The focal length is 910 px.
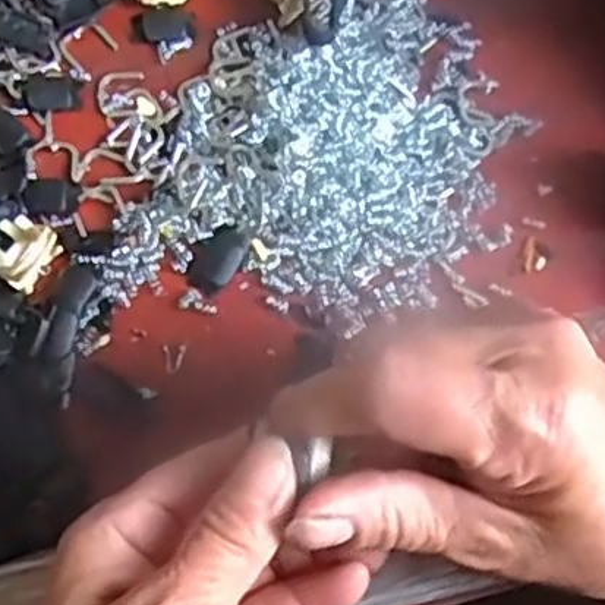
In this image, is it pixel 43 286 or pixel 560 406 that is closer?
pixel 560 406

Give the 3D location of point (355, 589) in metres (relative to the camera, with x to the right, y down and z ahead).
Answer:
(0.014, 0.074, 0.237)

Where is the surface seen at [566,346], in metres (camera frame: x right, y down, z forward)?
(0.061, 0.010, 0.216)

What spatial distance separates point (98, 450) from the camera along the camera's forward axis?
296 millimetres

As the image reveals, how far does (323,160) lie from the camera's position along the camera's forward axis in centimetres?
32.0

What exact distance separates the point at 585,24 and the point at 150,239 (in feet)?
0.594

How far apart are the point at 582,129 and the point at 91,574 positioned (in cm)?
23.4

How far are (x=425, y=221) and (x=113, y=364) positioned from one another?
119 mm

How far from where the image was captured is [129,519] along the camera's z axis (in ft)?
0.743

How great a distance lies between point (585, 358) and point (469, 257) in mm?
107

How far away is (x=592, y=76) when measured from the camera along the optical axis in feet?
1.122

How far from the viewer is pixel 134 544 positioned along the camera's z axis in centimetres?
22.4

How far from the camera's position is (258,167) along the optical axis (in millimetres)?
321

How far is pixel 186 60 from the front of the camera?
1.119 feet

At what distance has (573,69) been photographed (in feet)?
1.129

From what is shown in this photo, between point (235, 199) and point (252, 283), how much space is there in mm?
30

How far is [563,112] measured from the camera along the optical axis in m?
0.340

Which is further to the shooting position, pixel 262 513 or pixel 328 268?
pixel 328 268

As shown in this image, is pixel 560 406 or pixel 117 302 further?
pixel 117 302

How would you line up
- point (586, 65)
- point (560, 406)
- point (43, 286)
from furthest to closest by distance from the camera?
1. point (586, 65)
2. point (43, 286)
3. point (560, 406)

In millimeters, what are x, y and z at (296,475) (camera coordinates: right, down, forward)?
(-1, 42, 223)

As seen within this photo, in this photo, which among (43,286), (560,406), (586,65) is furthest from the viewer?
(586,65)

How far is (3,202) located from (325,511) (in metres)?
0.166
